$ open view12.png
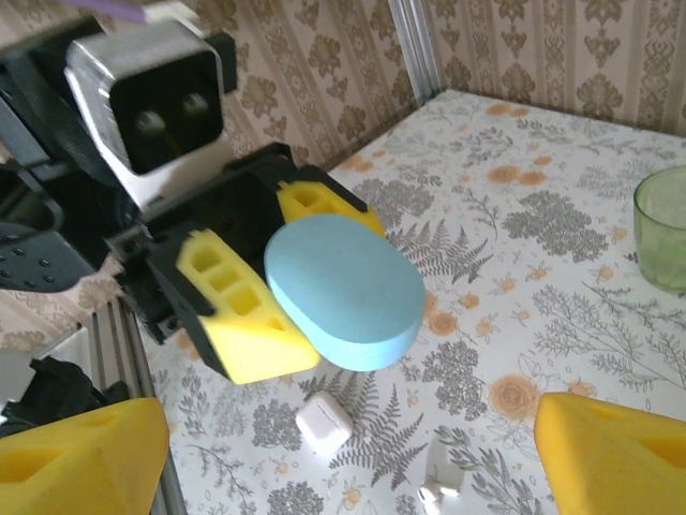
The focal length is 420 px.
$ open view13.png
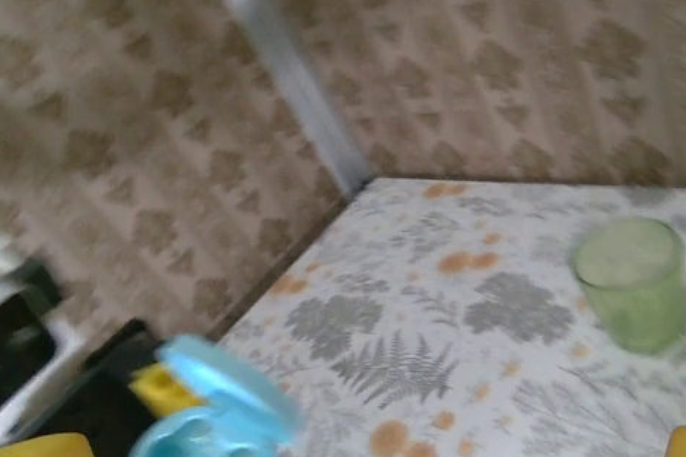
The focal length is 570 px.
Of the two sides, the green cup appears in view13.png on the right.
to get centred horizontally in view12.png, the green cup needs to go left.
